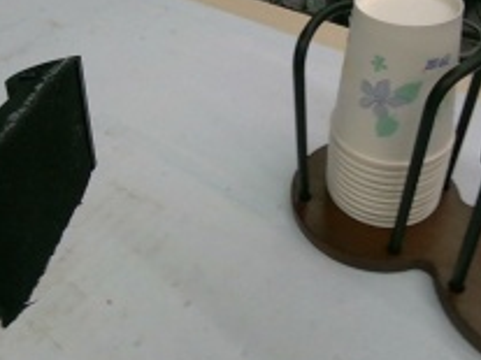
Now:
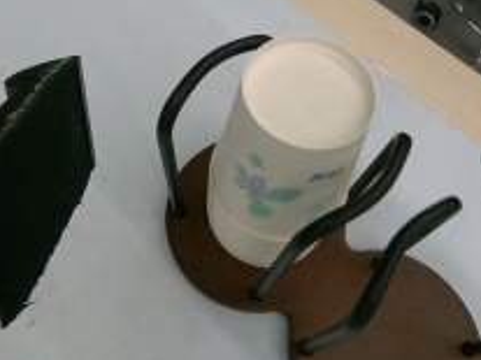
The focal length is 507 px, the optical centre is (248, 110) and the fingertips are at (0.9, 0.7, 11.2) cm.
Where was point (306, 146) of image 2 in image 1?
[421, 24]
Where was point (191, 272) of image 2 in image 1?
[327, 242]
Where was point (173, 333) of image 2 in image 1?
[322, 298]
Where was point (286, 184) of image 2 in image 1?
[408, 79]
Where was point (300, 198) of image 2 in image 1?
[420, 95]
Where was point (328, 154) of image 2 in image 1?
[438, 31]
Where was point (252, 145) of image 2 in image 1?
[373, 49]
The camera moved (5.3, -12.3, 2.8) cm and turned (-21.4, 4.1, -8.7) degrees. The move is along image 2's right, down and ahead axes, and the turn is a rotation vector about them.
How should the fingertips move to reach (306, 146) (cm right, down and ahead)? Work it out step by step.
In image 1: (421, 24)
Lens distortion: small
With the camera's turn undone = (421, 24) rotated by (21.4, -4.1, 8.7) degrees = (429, -159)
Disparity in y = -159 - 146 = -305 px
Pixels from centre = -159 - 110 = -269 px
Depth = (focal length * move down - pixels from centre * move ahead) / disparity = (507 * (-12.3) - (-269) * 2.8) / (-305) = (-6236.1 - (-753.2)) / (-305) = -5482.9 / (-305) = 18.0 cm
Right of the camera = (x - centre x) * depth / focal length = (306 - 248) * 18.0 / 507 = 2.1 cm
Down from the camera = (y - centre y) * depth / focal length = (146 - 110) * 18.0 / 507 = 1.3 cm
Offset = (right, down, depth) - fingertips = (2.1, 1.3, 18.0) - (0.9, 0.7, 11.2) = (1.2, 0.6, 6.8) cm
Would the fingertips close on that exact spot? no
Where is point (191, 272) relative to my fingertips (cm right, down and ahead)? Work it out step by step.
In image 1: (327, 242)
Lens distortion: small
With the camera's turn undone = (327, 242) rotated by (21.4, -4.1, 8.7) degrees = (282, 57)
Disparity in y = 57 - 272 = -215 px
Pixels from centre = 57 - 110 = -53 px
Depth = (focal length * move down - pixels from centre * move ahead) / disparity = (507 * (-12.3) - (-53) * 2.8) / (-215) = (-6236.1 - (-148.4)) / (-215) = -6087.7 / (-215) = 28.3 cm
Right of the camera = (x - centre x) * depth / focal length = (191 - 248) * 28.3 / 507 = -3.2 cm
Down from the camera = (y - centre y) * depth / focal length = (272 - 110) * 28.3 / 507 = 9.0 cm
Offset = (right, down, depth) - fingertips = (-3.2, 9.0, 28.3) - (0.9, 0.7, 11.2) = (-4.1, 8.3, 17.1) cm
Would the fingertips close on that exact spot? no
